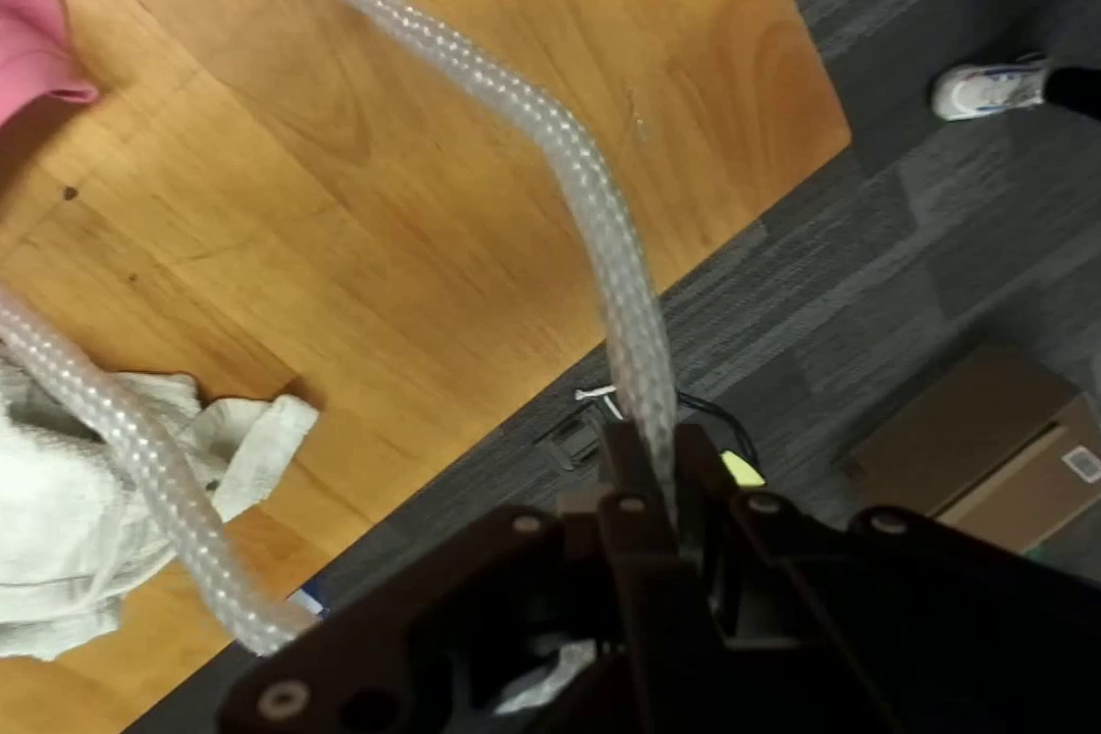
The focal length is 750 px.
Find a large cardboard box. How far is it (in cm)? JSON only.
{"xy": [990, 457], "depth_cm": 161.5}
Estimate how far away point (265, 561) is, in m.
0.440
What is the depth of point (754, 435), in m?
1.686
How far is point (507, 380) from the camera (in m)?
0.409
